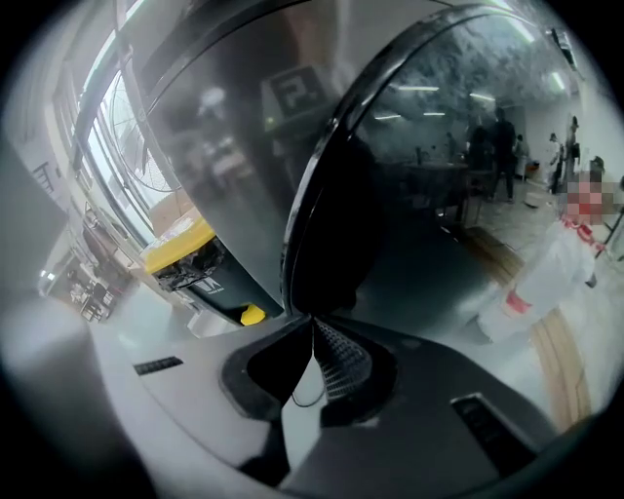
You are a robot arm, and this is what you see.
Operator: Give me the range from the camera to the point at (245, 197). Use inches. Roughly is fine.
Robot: The picture puts the point at (245, 197) at a depth of 4 inches.
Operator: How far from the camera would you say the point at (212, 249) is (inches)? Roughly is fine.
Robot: From the lens, the point at (212, 249) is about 14 inches away.
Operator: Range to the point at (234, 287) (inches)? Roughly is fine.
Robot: The scene depth at the point at (234, 287) is 20 inches.
